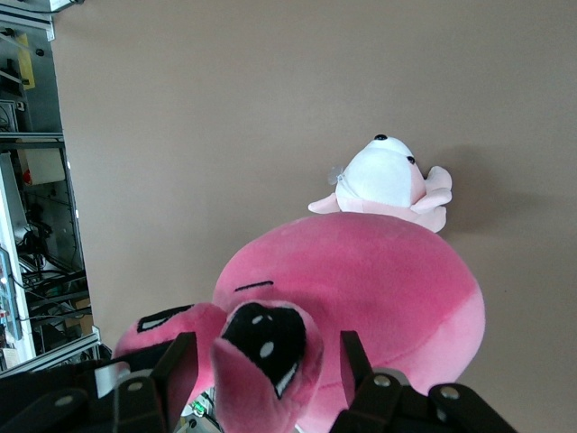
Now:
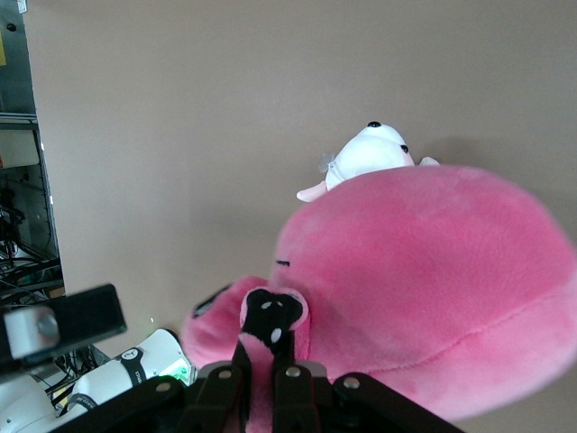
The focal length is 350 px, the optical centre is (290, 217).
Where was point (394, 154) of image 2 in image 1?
[400, 166]
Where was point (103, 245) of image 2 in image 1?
[125, 258]
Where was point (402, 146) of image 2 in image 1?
[409, 157]
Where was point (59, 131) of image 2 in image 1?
[83, 149]
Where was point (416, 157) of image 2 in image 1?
[424, 166]
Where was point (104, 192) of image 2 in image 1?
[126, 206]
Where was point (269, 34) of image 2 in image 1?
[279, 52]
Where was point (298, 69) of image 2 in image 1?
[308, 84]
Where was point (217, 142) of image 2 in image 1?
[232, 156]
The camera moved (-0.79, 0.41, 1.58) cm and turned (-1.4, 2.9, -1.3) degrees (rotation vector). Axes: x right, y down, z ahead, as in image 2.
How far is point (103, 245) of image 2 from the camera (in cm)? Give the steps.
Match in image 1: (125, 258)
Lens distortion: small
Corrected for the turn = (125, 258) rotated by (1.4, -2.9, 1.3) degrees = (102, 246)
Shift in x = 102 - 103 = -1 px, too small to triangulate
Estimated depth ≈ 109.2 cm
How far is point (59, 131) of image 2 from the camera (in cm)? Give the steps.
Match in image 1: (83, 149)
Lens distortion: small
Corrected for the turn = (83, 149) rotated by (1.4, -2.9, 1.3) degrees = (59, 133)
Shift in y = 133 - 131 = 2 px, too small to triangulate
Estimated depth ≈ 111.4 cm
